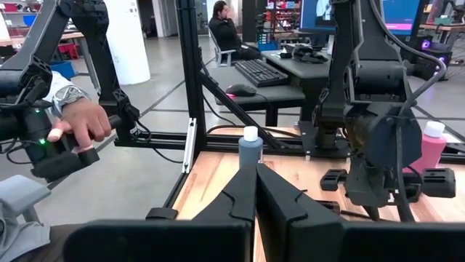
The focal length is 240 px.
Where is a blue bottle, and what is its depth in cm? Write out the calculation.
Pixel: (251, 142)
Edges: (239, 147), (262, 147)
Size in the image = 262 - 239 = 23 px
Real size: about 4.6 cm
Distance = focal length * real size / size in the image = 240 * 4.6 / 23 = 48.0 cm
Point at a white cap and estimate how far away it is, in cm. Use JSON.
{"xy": [434, 127], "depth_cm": 45.5}
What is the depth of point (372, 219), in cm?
41.5
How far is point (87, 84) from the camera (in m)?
3.503
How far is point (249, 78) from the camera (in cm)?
109.5
